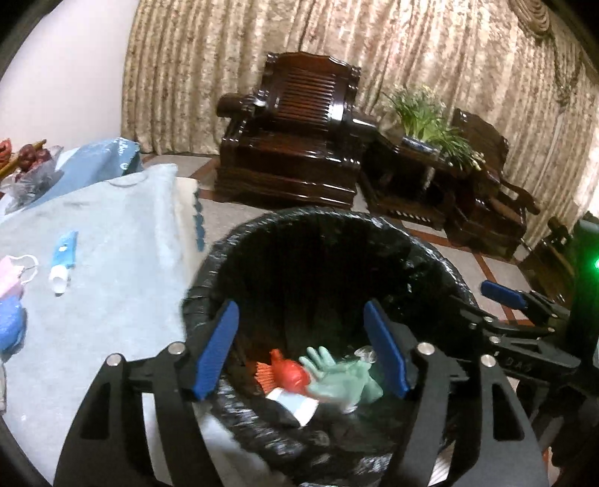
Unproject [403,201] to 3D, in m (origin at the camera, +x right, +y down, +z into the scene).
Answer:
(0.729, -0.298, 1.492)

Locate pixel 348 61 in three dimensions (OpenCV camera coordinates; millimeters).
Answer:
(383, -1443, 1393)

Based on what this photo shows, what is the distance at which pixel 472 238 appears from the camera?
136.7cm

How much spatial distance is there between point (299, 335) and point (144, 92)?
2494 mm

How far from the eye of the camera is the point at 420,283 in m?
0.310

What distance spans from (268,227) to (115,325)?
0.213 meters

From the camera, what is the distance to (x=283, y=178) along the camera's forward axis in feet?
3.938

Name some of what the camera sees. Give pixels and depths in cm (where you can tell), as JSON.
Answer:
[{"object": "bin", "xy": [425, 259], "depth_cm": 30.5}, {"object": "blue tube", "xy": [63, 259]}, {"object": "blue puff", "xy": [10, 327]}, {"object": "pink mask", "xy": [13, 272]}]

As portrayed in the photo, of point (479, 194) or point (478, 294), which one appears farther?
point (479, 194)

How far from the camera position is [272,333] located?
35.6 cm

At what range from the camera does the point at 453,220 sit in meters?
1.455

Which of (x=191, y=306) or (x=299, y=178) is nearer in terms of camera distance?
(x=191, y=306)

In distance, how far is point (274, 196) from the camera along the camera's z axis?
1.263 meters

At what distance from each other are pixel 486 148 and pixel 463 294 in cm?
212.6

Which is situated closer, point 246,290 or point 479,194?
point 246,290

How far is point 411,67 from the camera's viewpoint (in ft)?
4.283

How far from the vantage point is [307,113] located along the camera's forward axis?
1497mm

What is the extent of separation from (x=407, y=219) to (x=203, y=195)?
4.652 feet
